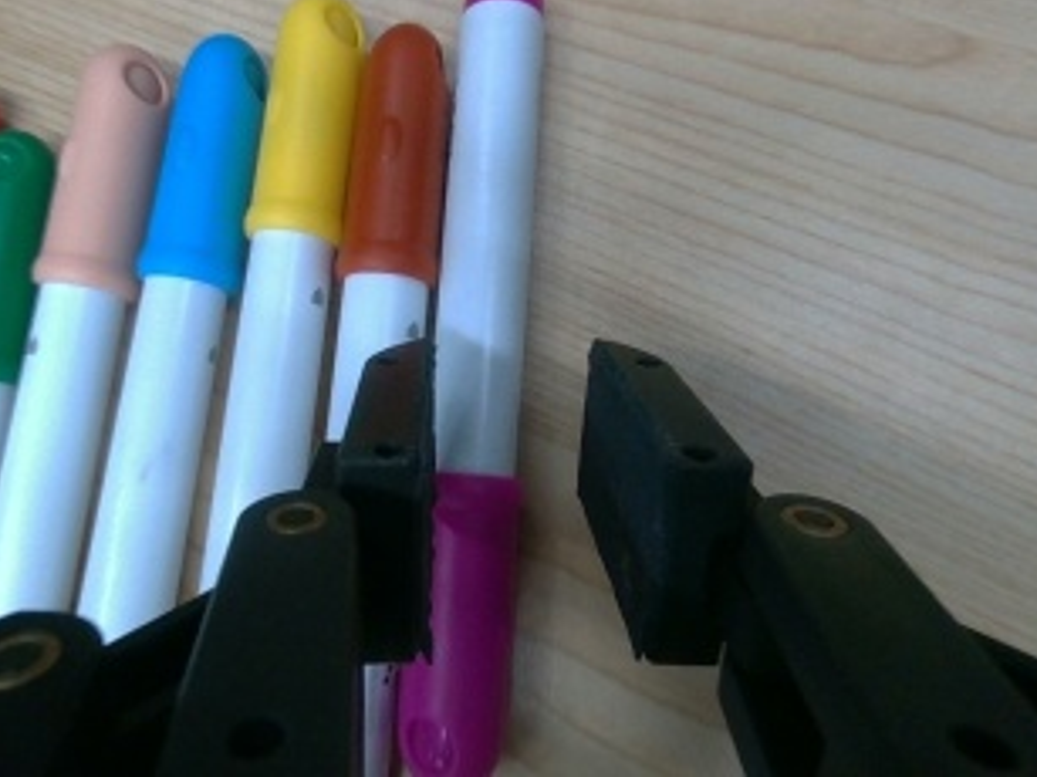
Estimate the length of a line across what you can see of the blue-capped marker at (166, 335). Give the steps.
Physical size ≈ 1.3 cm
Endpoints: (137, 330), (217, 344)
Apparent size = sqrt((217 - 137)^2 + (344 - 330)^2) = 81 px
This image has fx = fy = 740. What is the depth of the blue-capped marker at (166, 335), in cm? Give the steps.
Distance from the camera = focal length * physical size / apparent size = 740 * 1.3 / 81 = 11.9 cm
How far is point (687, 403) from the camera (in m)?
0.081
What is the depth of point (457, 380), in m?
0.116
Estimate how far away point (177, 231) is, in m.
0.125
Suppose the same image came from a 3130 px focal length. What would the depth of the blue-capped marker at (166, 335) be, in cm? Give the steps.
Distance from the camera = focal length * physical size / apparent size = 3130 * 1.3 / 81 = 50.2 cm
